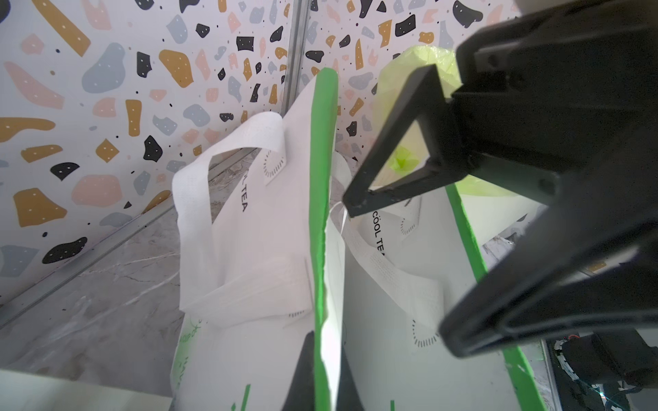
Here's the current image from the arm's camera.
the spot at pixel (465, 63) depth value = 11.5 centimetres.
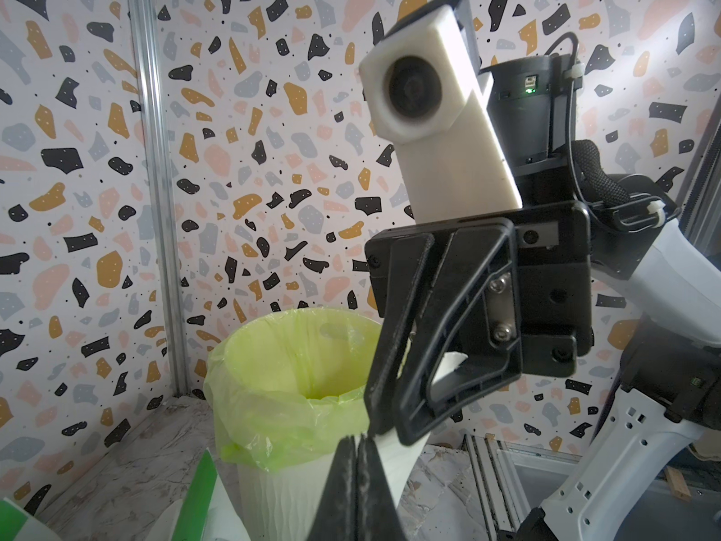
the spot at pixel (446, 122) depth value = 11.0 centimetres.
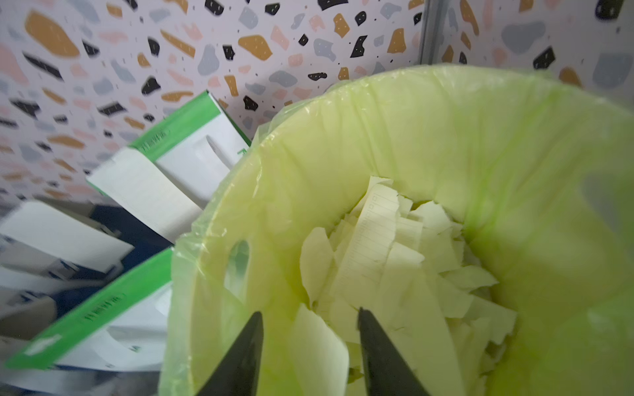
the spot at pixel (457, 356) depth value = 22.8 centimetres.
